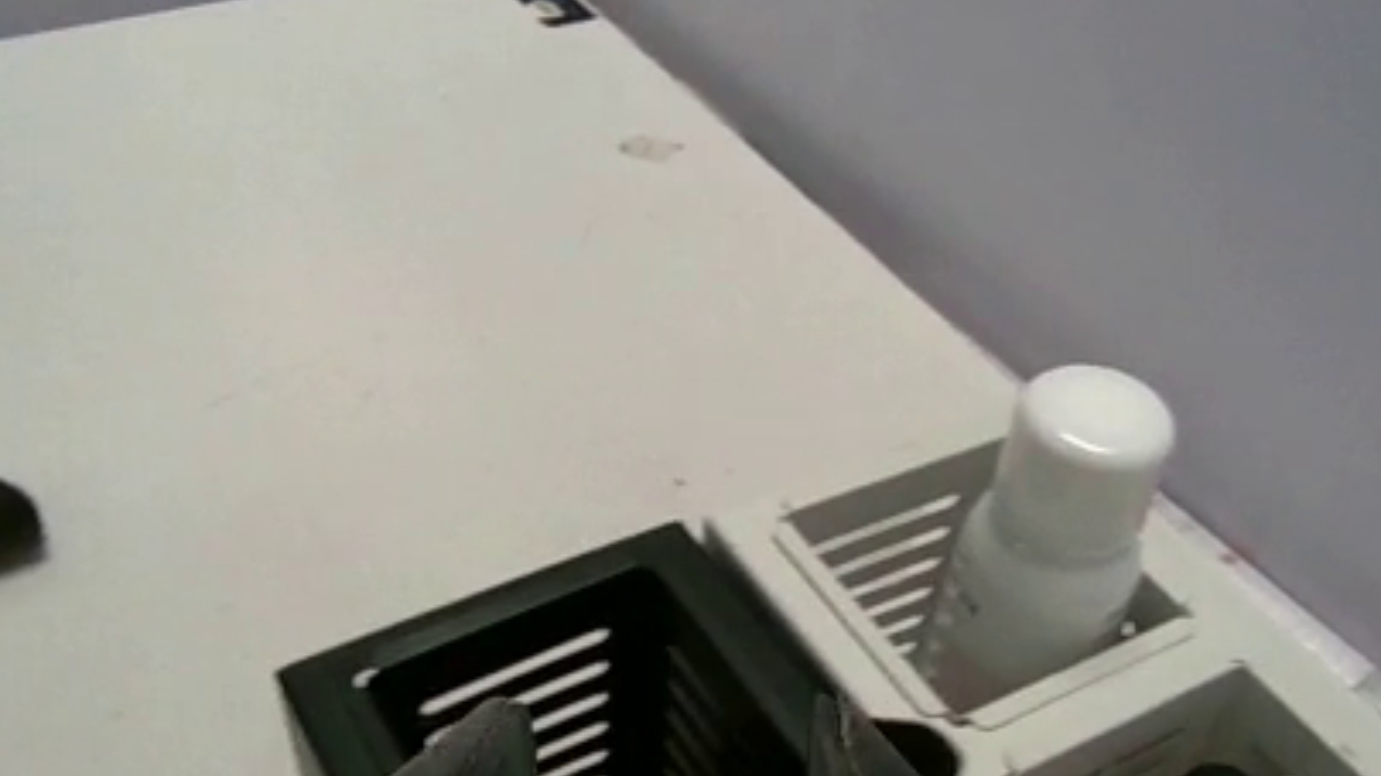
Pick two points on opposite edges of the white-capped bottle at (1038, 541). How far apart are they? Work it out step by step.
Physical span ≈ 4.4 cm
Endpoints: (961, 516), (1140, 574)
Apparent span = √((1140 - 961)² + (574 - 516)²) = 188 px
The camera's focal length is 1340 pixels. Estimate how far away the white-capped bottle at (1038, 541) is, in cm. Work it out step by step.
Distance = focal length × physical span / apparent span = 1340 × 4.4 / 188 = 31.4 cm
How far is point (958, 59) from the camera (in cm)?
59.7
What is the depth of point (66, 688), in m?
0.451
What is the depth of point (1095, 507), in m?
0.297
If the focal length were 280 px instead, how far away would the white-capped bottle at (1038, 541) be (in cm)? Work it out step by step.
Distance = focal length × physical span / apparent span = 280 × 4.4 / 188 = 6.6 cm
